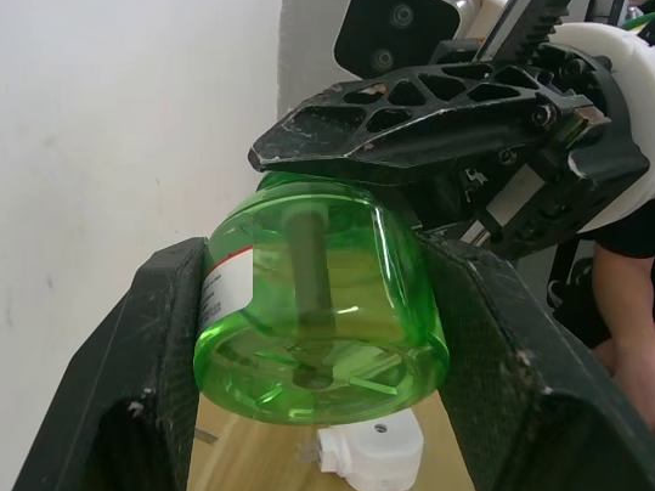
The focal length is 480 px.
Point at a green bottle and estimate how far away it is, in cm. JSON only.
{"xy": [318, 332], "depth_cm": 7.0}
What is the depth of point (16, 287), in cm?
22.4
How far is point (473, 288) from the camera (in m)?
0.071
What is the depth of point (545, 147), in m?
0.115
